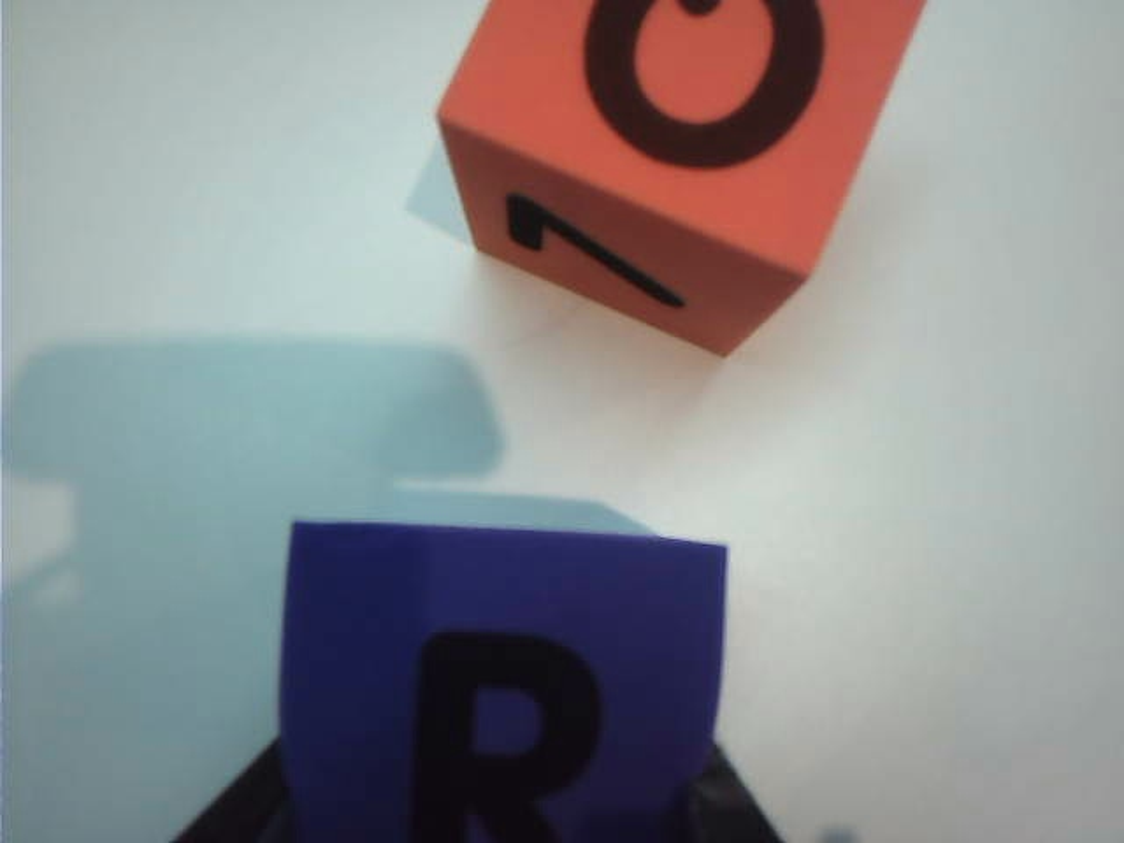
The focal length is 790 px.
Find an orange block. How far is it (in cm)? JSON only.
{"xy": [654, 153], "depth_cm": 9.7}
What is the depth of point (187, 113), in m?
0.15
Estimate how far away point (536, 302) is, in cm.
14.6
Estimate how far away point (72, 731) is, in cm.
13.5
